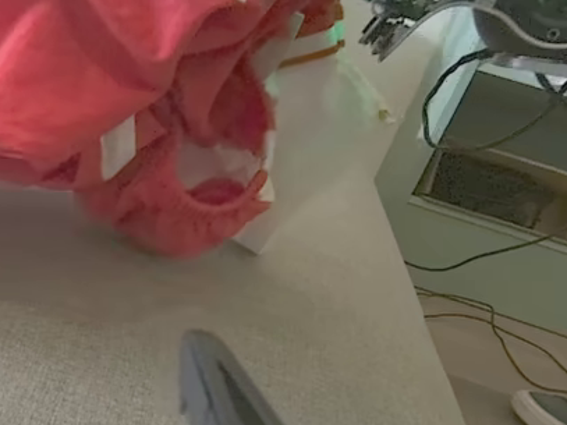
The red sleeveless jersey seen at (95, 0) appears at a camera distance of 25.6 centimetres.
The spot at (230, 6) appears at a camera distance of 27.5 centimetres.
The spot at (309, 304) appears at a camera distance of 40.1 centimetres.
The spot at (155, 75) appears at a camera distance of 26.6 centimetres.
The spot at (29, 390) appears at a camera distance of 26.2 centimetres.
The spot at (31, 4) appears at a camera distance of 25.5 centimetres.
